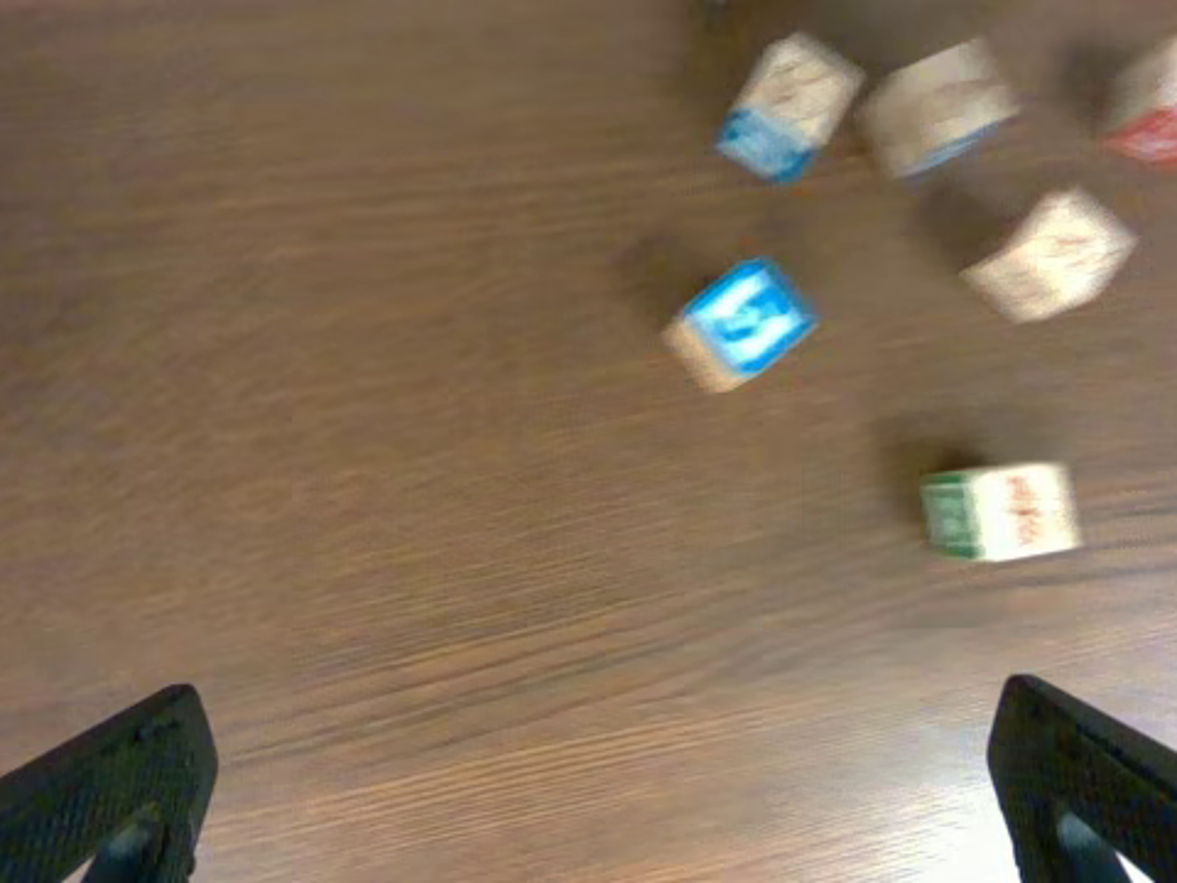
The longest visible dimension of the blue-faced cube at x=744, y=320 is 44 millimeters.
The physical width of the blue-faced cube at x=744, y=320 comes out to 31 millimeters.
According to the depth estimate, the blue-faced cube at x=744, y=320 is 260 millimeters from the camera.
